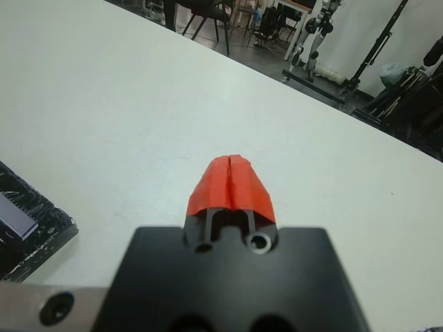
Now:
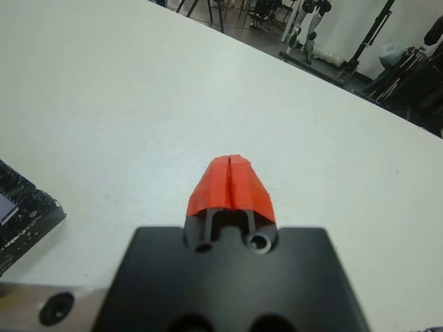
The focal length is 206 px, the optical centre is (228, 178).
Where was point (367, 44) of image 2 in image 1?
[368, 64]
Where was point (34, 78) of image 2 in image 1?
[52, 99]
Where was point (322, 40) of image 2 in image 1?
[324, 59]
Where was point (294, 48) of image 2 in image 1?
[297, 66]
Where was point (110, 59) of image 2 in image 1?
[122, 82]
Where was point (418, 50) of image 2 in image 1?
[418, 69]
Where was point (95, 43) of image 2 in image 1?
[108, 66]
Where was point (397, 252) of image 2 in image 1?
[389, 273]
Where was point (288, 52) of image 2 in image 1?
[290, 70]
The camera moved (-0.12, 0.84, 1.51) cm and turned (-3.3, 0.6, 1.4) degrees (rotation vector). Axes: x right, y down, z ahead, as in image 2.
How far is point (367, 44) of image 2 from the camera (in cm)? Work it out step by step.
Match in image 1: (368, 64)
Lens distortion: small
Corrected for the turn = (368, 64) rotated by (3.3, -0.6, -1.4) degrees = (367, 45)
Shift in y = 45 - 44 = 1 px, too small to triangulate
Estimated depth ≈ 238.1 cm
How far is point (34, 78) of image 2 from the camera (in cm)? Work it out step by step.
Match in image 1: (52, 99)
Lens distortion: too large to triangulate
Estimated depth ≈ 24.3 cm
